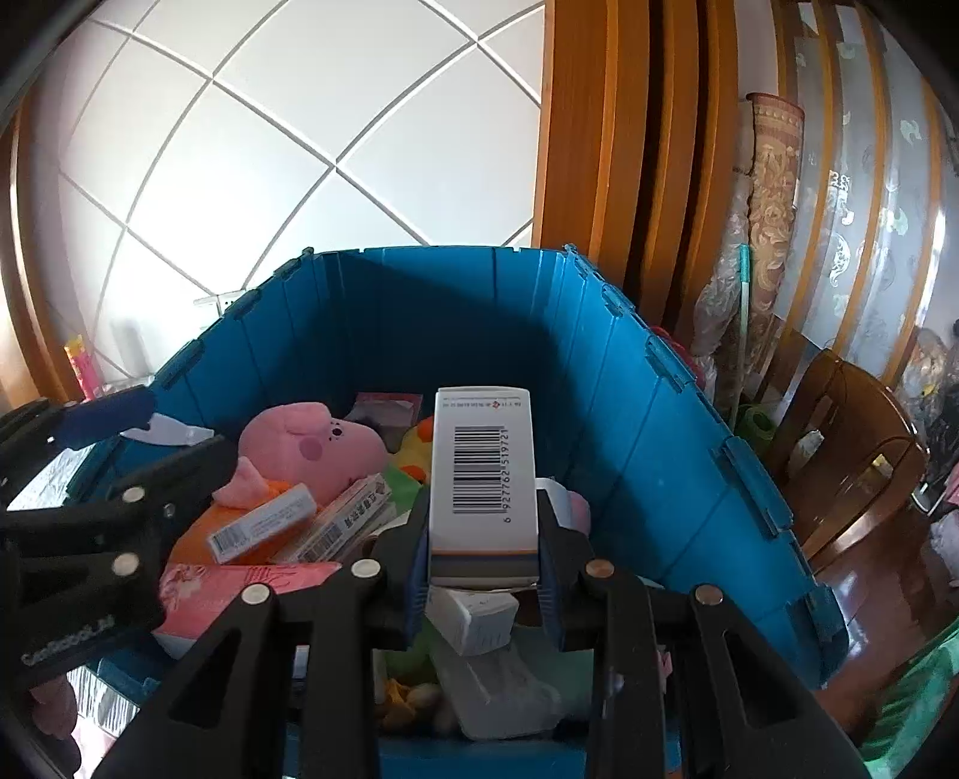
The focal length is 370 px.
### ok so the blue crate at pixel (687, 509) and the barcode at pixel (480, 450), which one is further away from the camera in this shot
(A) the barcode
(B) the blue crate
B

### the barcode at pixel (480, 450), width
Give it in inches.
0.5 in

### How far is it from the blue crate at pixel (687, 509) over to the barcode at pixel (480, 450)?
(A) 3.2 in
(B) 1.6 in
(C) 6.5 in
C

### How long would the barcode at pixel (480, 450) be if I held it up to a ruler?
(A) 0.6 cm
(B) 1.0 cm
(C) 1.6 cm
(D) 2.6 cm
D

